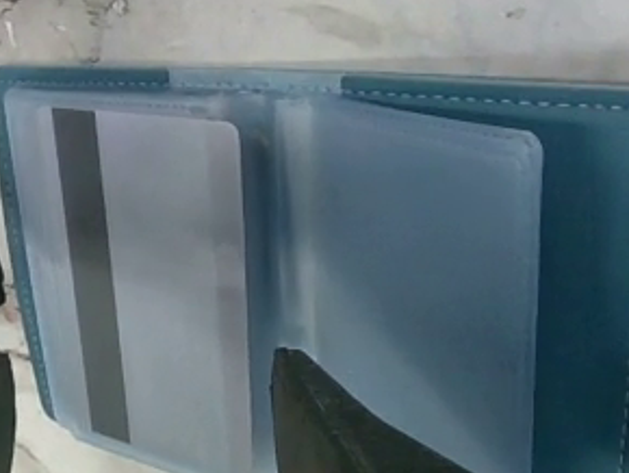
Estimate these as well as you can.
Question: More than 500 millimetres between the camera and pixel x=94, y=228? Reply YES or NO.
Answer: NO

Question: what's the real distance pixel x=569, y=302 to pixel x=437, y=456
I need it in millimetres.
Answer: 62 millimetres

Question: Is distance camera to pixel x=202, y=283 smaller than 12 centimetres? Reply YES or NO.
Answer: NO

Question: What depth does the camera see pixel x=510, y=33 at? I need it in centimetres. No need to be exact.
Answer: 15 centimetres

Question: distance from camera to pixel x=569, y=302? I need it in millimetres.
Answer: 150 millimetres

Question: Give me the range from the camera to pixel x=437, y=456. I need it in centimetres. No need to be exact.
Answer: 10 centimetres

